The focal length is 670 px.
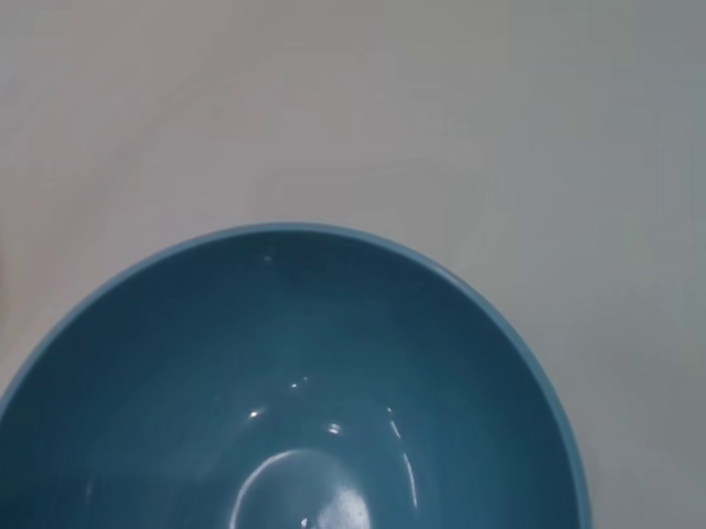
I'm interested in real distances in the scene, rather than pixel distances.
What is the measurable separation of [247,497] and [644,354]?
0.550ft

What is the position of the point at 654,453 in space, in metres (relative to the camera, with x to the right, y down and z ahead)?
(0.111, 0.071, 0.255)

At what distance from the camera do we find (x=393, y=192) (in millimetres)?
322

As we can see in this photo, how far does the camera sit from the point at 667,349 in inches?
10.82

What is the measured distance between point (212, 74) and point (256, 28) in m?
0.042

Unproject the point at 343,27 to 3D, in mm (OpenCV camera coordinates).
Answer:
(-10, -137, 385)

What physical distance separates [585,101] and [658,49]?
0.057 meters

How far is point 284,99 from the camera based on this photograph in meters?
0.357

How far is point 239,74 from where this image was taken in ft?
1.211

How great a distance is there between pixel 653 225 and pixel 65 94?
1.015 ft

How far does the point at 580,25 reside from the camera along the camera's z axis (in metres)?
0.374

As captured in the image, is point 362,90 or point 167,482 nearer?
point 167,482

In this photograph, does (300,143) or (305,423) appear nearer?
(305,423)

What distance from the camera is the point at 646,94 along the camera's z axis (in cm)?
34.5

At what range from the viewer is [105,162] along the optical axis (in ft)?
1.124

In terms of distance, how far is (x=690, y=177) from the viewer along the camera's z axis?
0.317m

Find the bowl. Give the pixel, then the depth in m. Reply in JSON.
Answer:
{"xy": [299, 409], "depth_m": 0.260}

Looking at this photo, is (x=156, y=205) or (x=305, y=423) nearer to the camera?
(x=305, y=423)
